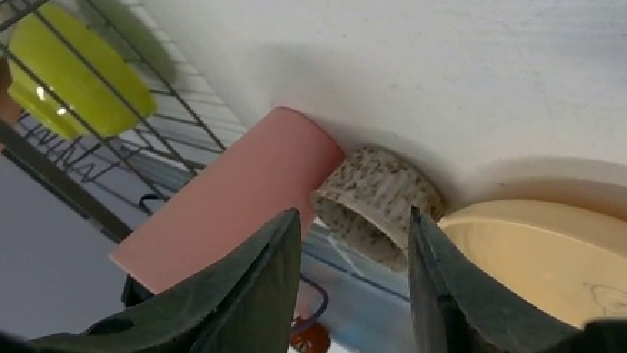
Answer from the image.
Query: If this photo were mirrored horizontally, on which side of the gripper would the pink cup appear, left or right?
1. right
2. left
Result: 1
Query: From the camera's view, which side of the gripper is the pink cup on, right or left?
1. right
2. left
Result: 2
